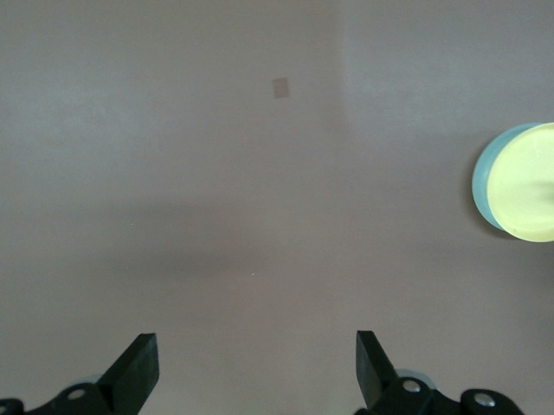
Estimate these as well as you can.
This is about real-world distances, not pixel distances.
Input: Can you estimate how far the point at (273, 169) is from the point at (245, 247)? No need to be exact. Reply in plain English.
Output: The estimated distance from the point at (273, 169) to the point at (245, 247) is 144 mm.
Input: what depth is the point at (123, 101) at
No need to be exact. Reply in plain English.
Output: From the viewpoint of this photo, the point at (123, 101) is 545 mm away.
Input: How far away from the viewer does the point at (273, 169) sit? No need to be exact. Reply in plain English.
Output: The range from the camera to the point at (273, 169) is 557 mm.
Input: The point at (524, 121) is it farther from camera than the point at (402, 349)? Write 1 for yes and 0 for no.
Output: 0
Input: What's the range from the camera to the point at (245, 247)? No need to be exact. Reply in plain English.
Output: The distance from the camera to the point at (245, 247) is 586 mm.
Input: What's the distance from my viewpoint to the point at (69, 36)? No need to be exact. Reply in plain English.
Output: The z-distance from the camera to the point at (69, 36) is 528 mm.
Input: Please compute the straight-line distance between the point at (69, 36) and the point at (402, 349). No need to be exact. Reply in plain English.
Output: A string stretched from the point at (69, 36) to the point at (402, 349) would measure 778 mm.
